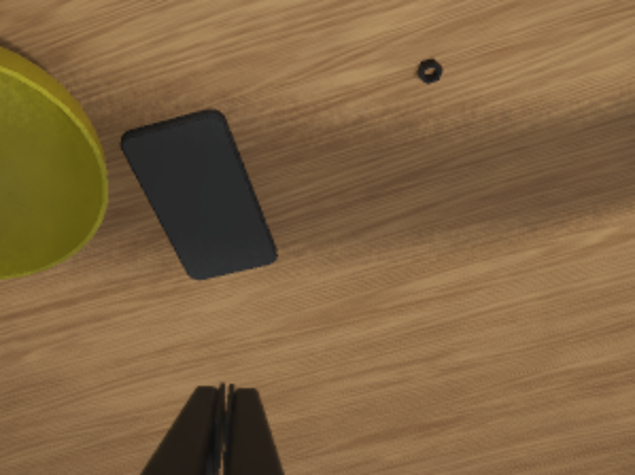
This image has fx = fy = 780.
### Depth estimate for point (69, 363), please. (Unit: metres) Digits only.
0.649

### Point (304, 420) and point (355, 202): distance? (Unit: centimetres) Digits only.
28.2

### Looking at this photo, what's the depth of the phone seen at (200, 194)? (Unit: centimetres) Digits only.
52.0

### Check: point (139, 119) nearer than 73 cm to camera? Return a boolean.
true

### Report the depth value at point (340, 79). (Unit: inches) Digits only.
18.8

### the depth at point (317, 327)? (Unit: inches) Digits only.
25.5

